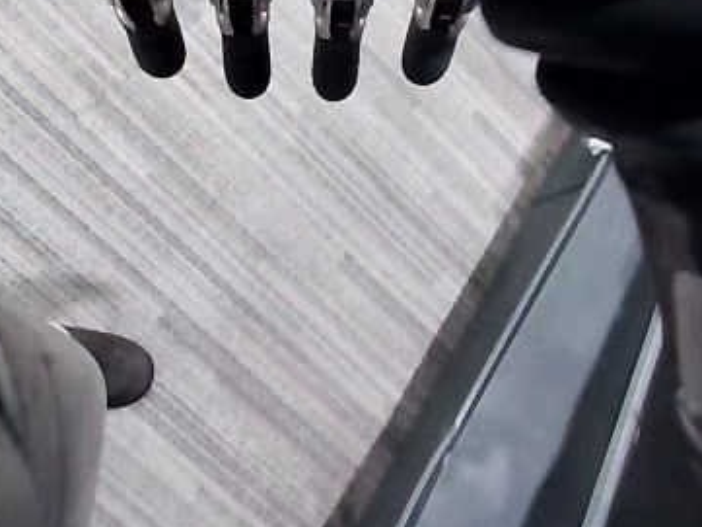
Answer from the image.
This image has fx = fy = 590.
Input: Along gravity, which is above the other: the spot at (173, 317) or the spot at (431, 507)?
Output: spot at (431, 507)
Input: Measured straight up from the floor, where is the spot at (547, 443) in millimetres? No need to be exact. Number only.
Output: 136
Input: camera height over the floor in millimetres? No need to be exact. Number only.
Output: 578
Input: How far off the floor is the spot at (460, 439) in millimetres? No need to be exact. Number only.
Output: 132
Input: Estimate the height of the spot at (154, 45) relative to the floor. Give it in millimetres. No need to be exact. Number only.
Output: 433
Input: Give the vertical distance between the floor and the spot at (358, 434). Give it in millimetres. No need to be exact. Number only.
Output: 0
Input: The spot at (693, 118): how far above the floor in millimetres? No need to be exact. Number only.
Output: 544
